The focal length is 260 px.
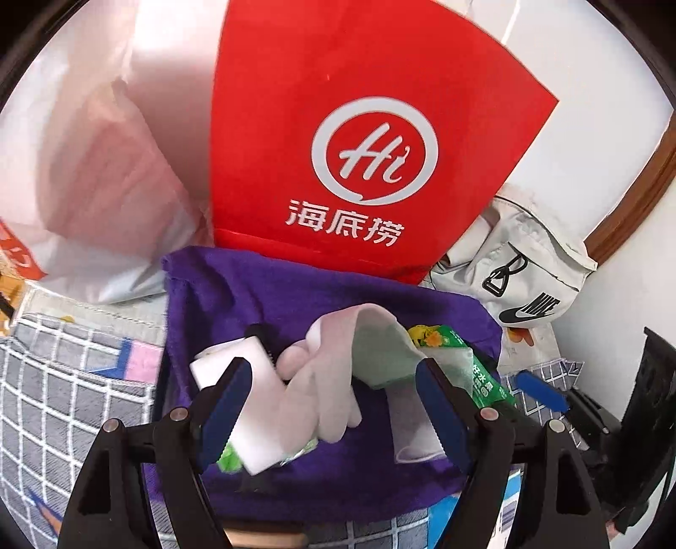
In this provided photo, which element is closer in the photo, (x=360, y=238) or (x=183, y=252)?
(x=183, y=252)

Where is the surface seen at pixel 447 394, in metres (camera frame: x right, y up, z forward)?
(0.041, -0.037, 0.083)

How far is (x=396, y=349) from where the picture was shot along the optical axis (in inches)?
7.36

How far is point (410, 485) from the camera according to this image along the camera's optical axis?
0.558ft

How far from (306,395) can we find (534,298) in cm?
32.1

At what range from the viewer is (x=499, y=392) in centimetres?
21.7

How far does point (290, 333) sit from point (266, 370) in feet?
0.242

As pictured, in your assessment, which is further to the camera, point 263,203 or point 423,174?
point 263,203

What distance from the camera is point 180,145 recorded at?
0.213 meters

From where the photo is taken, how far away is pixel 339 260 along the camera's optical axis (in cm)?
24.3

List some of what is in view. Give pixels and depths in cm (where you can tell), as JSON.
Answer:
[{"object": "purple towel", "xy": [295, 295], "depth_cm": 24.2}, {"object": "white Nike bag", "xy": [527, 275], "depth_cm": 25.8}, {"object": "grey checked cover", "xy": [63, 400]}, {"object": "green snack packet", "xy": [485, 380], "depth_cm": 22.0}, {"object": "white glove", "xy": [320, 392], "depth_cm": 14.8}, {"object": "red paper bag", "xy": [338, 105], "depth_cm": 12.3}]

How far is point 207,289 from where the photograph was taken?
20.5cm

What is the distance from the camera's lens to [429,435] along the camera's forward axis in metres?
0.192

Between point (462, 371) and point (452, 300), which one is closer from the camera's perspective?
point (462, 371)

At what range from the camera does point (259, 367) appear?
0.158 metres

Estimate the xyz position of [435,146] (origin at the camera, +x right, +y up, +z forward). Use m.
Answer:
(0.068, 0.098, 0.144)

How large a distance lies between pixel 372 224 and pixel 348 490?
0.728ft

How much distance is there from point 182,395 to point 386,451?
0.174m
